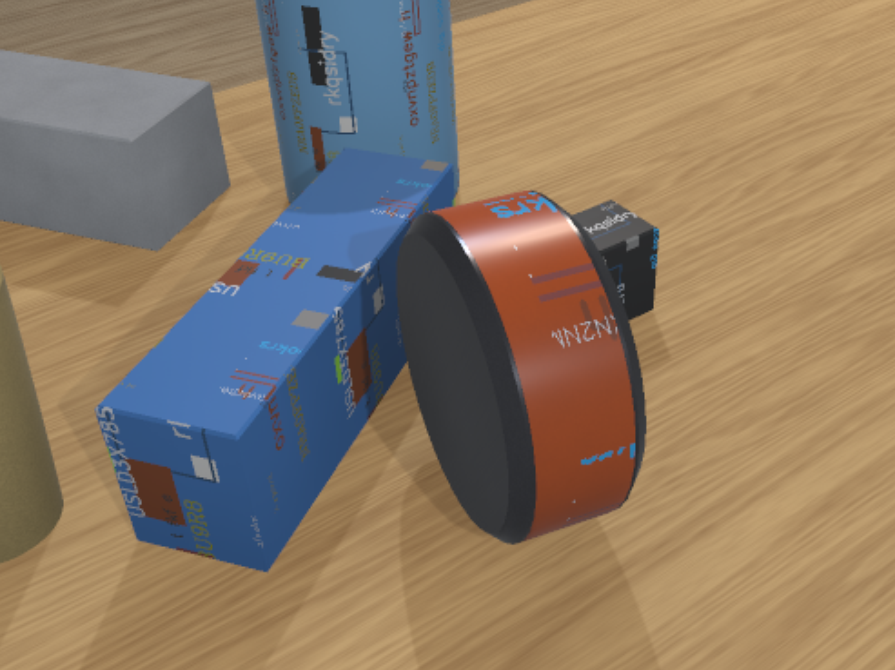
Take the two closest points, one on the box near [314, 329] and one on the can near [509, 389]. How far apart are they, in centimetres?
approx. 1.2 cm
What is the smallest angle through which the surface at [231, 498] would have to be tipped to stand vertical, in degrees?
approx. 0°
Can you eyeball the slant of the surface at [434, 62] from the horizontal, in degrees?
approx. 90°
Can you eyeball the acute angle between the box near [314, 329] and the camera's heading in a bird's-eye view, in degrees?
approx. 23°
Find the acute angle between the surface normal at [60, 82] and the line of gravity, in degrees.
approx. 0°
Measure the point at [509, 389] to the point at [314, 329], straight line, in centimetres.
approx. 7.3 cm
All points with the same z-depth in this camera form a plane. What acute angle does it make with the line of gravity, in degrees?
approx. 36°
